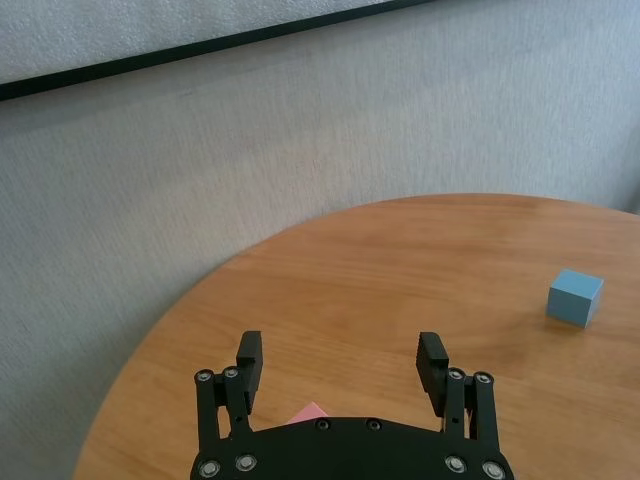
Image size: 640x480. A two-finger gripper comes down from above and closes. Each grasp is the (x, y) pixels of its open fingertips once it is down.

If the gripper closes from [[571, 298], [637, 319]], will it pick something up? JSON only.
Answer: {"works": false, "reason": "finger_hits_object"}

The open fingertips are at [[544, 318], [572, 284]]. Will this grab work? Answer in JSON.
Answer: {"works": true}

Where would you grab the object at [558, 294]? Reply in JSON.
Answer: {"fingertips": [[541, 299], [601, 320]]}

